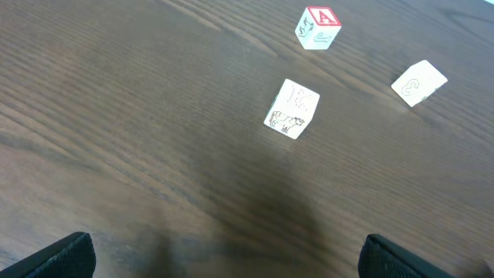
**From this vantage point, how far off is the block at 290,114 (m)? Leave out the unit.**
0.219

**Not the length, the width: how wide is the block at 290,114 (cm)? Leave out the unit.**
3.1

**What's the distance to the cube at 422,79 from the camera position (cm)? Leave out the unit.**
27.9

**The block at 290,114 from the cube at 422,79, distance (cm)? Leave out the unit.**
15.9

